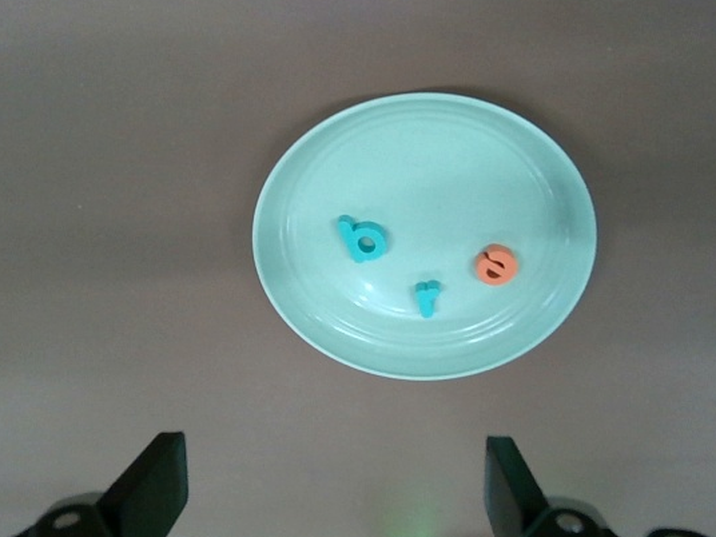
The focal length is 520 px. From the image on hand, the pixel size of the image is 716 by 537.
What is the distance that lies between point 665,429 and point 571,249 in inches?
8.27

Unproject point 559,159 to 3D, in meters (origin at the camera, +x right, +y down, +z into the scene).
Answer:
(0.102, -0.055, 0.257)

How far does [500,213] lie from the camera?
0.303 metres

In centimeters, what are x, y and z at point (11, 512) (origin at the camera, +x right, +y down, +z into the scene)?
(-39.2, 27.6, 59.7)

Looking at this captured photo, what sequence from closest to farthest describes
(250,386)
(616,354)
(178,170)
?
(178,170)
(616,354)
(250,386)

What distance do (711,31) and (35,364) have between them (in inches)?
20.42

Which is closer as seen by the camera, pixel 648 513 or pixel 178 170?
pixel 178 170

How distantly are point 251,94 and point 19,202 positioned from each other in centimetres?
18.2

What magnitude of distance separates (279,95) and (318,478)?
1.188 feet

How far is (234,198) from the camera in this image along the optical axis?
32.3 cm

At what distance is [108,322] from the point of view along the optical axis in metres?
0.399

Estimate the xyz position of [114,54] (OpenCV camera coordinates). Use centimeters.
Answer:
(-13.1, -11.5, 27.8)

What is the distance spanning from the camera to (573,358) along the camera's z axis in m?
0.367

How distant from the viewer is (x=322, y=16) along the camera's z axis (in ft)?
0.835

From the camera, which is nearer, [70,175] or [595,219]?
[595,219]

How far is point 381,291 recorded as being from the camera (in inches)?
13.67

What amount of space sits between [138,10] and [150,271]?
0.172 m

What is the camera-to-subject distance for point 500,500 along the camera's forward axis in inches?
5.10

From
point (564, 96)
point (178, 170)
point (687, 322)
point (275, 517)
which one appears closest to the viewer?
point (564, 96)

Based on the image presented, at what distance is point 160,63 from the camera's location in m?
0.278

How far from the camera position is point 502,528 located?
127 mm

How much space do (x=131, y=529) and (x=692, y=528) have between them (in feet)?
1.766

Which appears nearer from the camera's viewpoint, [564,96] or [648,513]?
[564,96]
